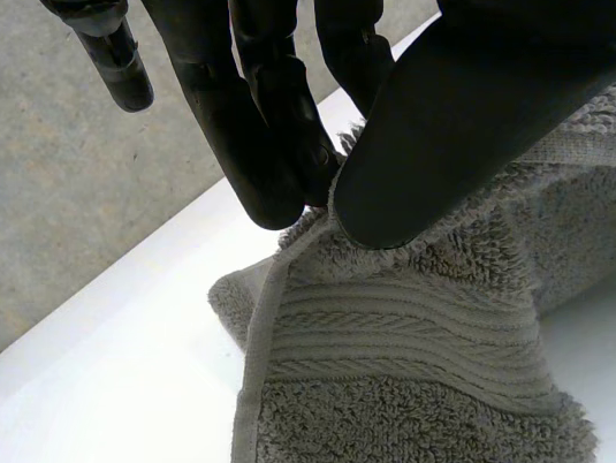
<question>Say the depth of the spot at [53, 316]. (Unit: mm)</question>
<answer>636 mm</answer>
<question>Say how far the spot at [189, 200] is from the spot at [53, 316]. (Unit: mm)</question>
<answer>243 mm</answer>
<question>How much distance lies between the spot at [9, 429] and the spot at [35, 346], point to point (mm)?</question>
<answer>152 mm</answer>
